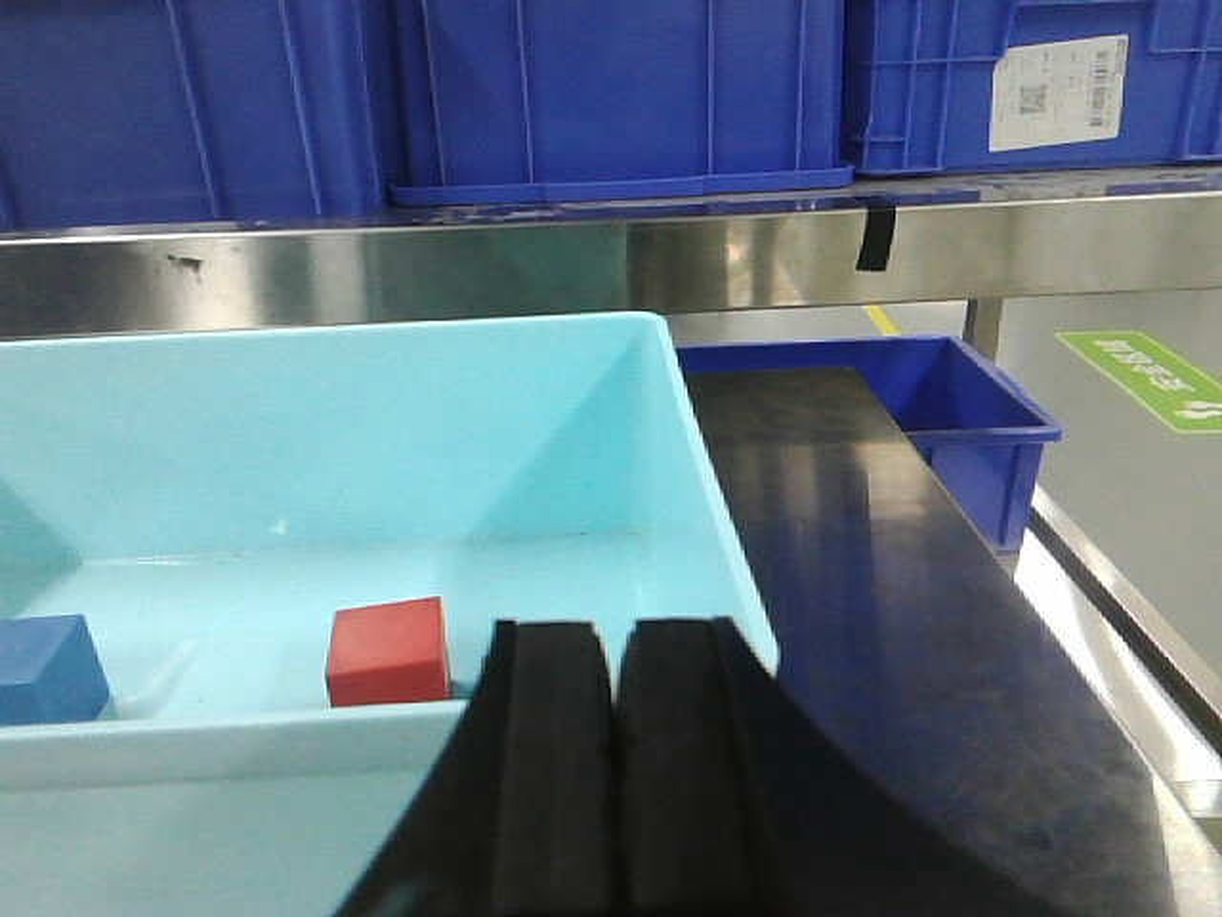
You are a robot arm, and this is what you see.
[request] Would a ruler show the crate label as wider than 6.3 centimetres?
[reply] Yes
[request] How far from the crate label is the red cube near x=386, y=652?
[reply] Roughly 65 centimetres
[request] the blue cube near x=48, y=669 vs the crate label, which is further away
[reply] The crate label
[request] Compute the depth of the red cube near x=386, y=652 in camera coordinates.
[reply] Roughly 29 centimetres
